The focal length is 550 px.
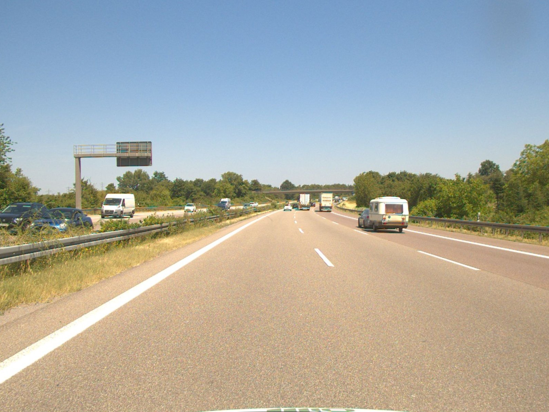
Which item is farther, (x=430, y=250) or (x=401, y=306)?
(x=430, y=250)

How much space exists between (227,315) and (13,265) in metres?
5.46

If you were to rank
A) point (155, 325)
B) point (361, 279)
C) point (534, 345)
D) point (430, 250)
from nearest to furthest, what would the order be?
1. point (534, 345)
2. point (155, 325)
3. point (361, 279)
4. point (430, 250)

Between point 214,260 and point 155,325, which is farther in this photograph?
point 214,260

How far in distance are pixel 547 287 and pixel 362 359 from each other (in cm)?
710

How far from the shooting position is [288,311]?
8.11 metres

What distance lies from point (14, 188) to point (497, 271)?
173ft

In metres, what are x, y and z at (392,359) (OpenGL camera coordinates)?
(1.19, -1.48, -5.59)

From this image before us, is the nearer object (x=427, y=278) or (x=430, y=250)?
(x=427, y=278)

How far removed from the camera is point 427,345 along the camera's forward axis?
6170 millimetres

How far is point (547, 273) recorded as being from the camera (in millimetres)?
13470

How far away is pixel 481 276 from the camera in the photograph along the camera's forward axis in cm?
1254

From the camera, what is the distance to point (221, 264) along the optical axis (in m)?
14.4

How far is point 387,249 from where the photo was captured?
65.6ft

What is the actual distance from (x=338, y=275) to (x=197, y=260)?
4568 mm

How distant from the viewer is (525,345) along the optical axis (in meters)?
6.25

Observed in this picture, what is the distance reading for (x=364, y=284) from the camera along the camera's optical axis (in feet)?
35.8

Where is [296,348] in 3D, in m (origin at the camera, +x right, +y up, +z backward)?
(0.24, -1.47, -5.98)

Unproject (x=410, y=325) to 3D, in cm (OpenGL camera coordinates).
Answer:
(178, -150, -723)

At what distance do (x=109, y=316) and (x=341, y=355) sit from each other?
3471 mm

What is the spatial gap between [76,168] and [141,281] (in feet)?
195

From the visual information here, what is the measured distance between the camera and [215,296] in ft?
30.6

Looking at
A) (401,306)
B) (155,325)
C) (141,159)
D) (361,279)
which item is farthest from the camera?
(141,159)
